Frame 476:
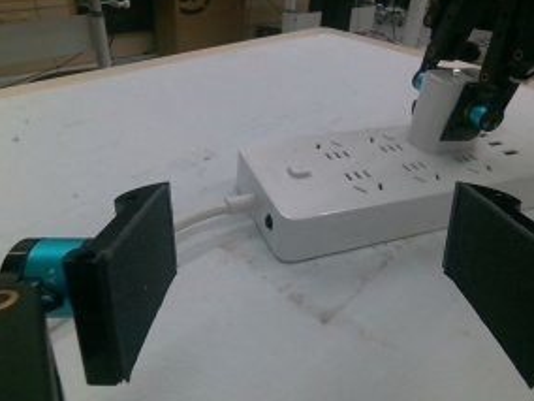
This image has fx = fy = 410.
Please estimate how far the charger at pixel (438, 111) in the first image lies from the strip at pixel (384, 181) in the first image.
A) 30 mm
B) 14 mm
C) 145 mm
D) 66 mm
D
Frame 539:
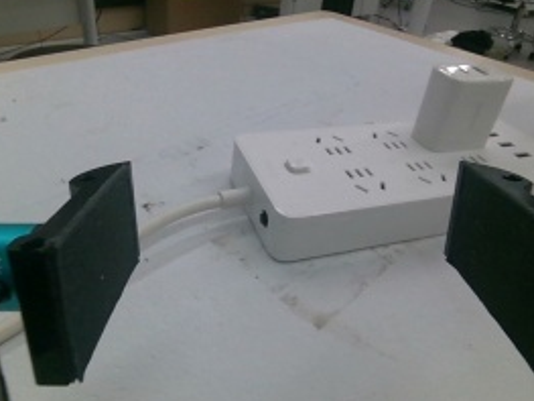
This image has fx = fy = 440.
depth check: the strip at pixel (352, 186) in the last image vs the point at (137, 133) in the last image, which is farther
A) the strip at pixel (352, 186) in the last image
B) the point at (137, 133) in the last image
B
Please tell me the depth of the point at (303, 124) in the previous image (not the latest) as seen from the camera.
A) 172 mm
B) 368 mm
B
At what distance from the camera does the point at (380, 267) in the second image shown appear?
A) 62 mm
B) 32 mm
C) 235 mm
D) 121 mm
C
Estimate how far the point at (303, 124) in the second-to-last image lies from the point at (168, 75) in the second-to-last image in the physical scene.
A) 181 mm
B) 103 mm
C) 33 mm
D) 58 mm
A
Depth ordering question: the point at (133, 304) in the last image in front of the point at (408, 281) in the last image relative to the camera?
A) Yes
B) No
A
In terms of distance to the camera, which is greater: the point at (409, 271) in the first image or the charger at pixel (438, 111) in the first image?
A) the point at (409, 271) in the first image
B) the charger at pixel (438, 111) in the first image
B
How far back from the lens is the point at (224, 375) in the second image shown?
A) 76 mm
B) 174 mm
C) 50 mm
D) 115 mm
B
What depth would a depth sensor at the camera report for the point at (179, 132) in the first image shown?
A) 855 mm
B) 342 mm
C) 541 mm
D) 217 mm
B
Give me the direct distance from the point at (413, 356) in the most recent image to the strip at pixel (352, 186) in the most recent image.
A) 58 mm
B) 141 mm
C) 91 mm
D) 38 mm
C
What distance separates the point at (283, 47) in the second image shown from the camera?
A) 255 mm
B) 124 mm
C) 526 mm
C
